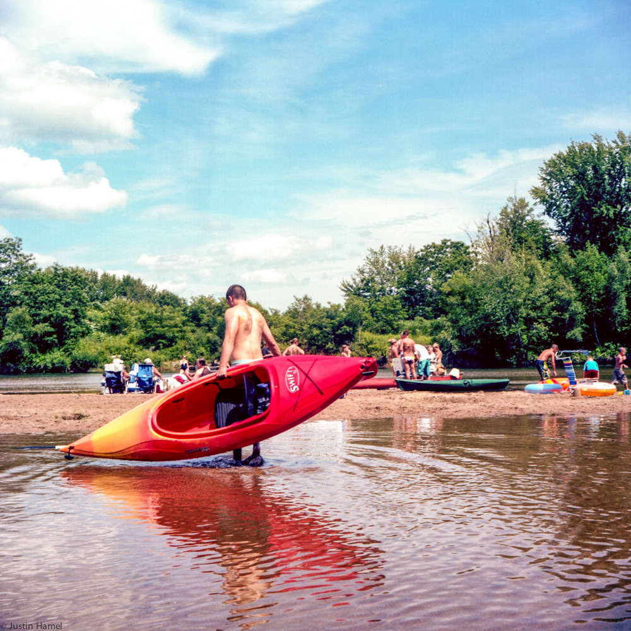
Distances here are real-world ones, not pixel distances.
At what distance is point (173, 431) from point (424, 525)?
447 centimetres

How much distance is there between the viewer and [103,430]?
808 cm

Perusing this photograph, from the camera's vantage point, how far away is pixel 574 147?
55.7 metres

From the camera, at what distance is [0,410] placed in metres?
14.3

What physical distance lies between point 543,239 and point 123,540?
194 ft

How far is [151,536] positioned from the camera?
4.86 meters

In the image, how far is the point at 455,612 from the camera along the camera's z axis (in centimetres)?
330

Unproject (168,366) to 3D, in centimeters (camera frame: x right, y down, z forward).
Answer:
(-1435, 503, 5956)

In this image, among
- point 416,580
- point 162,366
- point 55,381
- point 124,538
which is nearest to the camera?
point 416,580

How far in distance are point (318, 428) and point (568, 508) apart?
263 inches

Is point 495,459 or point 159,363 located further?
point 159,363

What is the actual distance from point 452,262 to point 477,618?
66867mm

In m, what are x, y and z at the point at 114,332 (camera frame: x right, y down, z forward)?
(-22.66, 1.96, 68.69)

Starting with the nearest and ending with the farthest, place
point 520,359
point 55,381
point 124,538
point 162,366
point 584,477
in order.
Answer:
point 124,538 < point 584,477 < point 55,381 < point 520,359 < point 162,366

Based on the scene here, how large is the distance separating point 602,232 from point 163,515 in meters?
57.4

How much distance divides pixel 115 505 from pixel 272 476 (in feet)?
6.14

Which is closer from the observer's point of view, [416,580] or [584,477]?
[416,580]

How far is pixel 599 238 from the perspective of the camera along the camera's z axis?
55031 millimetres

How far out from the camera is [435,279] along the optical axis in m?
68.9

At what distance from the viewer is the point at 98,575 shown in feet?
12.9

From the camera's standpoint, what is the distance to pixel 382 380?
2436 centimetres

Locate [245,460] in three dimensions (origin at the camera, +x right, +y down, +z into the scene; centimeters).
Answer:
(-91, 187, 786)

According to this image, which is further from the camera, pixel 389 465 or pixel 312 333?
pixel 312 333
